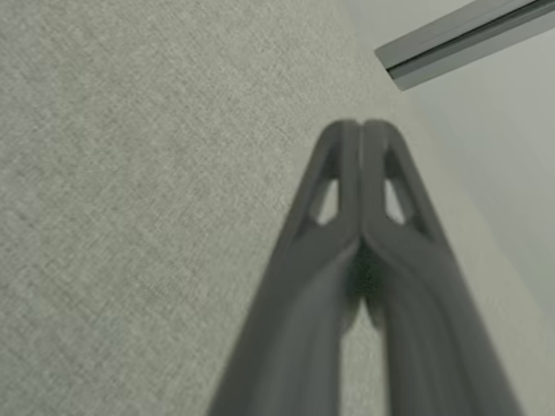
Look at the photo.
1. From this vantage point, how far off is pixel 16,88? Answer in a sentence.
I'd estimate 7.4 inches.
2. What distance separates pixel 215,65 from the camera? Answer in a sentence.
The camera is 10.2 inches from pixel 215,65.
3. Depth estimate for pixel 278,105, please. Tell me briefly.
Roughly 11.2 inches.
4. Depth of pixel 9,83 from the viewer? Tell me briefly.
7.4 inches from the camera.
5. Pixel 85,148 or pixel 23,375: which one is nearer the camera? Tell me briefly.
Going with pixel 23,375.
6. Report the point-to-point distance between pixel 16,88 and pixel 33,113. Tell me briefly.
Estimated: 0.3 inches.
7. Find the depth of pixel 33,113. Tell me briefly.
Estimated at 7.5 inches.
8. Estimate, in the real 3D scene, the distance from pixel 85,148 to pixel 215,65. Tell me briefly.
About 3.0 inches.
